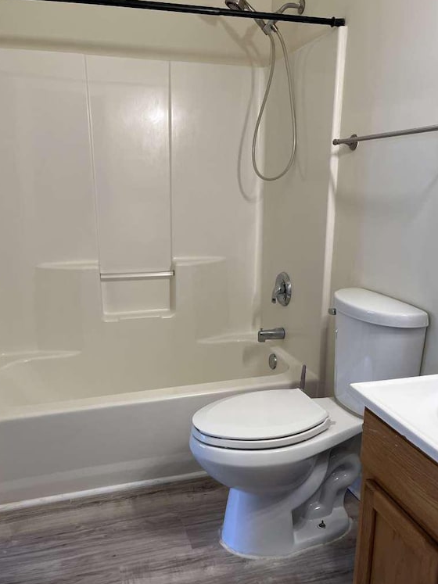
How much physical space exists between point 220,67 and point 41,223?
1.20 metres

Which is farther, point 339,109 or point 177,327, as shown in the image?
point 177,327

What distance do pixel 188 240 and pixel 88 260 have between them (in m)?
0.53

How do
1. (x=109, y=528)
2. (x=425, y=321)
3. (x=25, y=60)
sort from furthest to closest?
1. (x=25, y=60)
2. (x=109, y=528)
3. (x=425, y=321)

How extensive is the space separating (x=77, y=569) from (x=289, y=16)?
6.93 ft

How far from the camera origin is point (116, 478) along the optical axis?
2017mm

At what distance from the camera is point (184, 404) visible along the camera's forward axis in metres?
1.99

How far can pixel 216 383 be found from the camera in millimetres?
2109

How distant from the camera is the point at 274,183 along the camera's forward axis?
260 cm

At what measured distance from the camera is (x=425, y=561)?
0.91 m

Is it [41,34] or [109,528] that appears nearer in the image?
[109,528]

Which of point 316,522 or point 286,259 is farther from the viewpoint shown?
point 286,259

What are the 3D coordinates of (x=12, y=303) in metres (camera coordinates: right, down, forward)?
(-1.03, 0.06, 2.50)

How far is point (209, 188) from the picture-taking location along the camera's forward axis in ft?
8.73

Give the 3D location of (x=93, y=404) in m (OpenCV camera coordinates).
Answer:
(-0.48, 0.43, 1.91)

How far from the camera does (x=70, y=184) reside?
2.47m

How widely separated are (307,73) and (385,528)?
1804mm

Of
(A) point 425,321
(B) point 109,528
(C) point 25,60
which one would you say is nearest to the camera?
(A) point 425,321

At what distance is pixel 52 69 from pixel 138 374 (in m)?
1.54

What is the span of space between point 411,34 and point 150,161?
137 centimetres

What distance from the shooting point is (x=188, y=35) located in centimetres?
251

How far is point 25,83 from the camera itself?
7.69 feet

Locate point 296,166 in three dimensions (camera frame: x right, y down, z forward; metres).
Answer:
(0.35, -0.58, 2.31)
